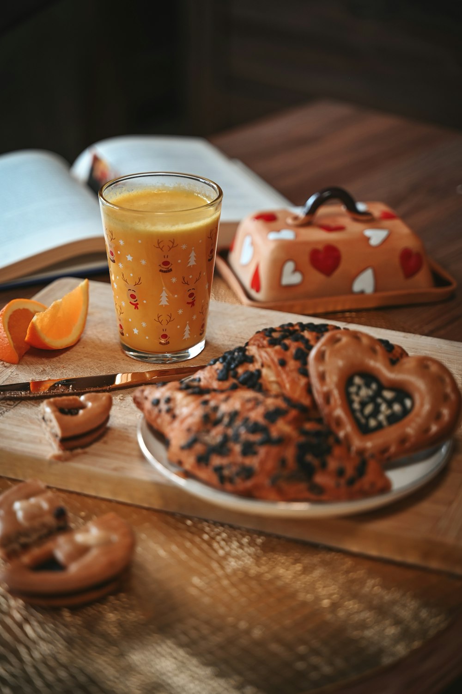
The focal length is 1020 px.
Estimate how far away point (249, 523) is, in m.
0.513
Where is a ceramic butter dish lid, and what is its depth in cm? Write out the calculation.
Pixel: (328, 251)
Edges: (229, 253), (424, 250)
Apparent span = sqrt((424 - 229)**2 + (253 - 250)**2) = 195 px
Physical span ~ 13.7 cm
Depth = focal length * physical span / apparent span = 1020 * 13.7 / 195 = 71.7 cm
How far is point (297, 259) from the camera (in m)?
0.705
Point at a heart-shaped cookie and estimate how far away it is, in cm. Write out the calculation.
Pixel: (382, 396)
Edges: (308, 361), (453, 430)
Apparent span = sqrt((453 - 308)**2 + (430 - 361)**2) = 161 px
Physical span ~ 8.1 cm
Depth = focal length * physical span / apparent span = 1020 * 8.1 / 161 = 51.3 cm
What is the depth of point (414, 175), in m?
0.993
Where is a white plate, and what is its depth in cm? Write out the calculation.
Pixel: (396, 472)
Edges: (149, 461), (432, 478)
Apparent span = sqrt((432 - 149)**2 + (478 - 461)**2) = 284 px
Physical span ~ 13.8 cm
Depth = focal length * physical span / apparent span = 1020 * 13.8 / 284 = 49.6 cm
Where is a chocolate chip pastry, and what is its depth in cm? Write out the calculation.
Pixel: (261, 422)
Edges: (138, 389), (386, 476)
Apparent span = sqrt((386 - 138)**2 + (476 - 389)**2) = 263 px
Physical span ~ 13.0 cm
Depth = focal length * physical span / apparent span = 1020 * 13.0 / 263 = 50.4 cm
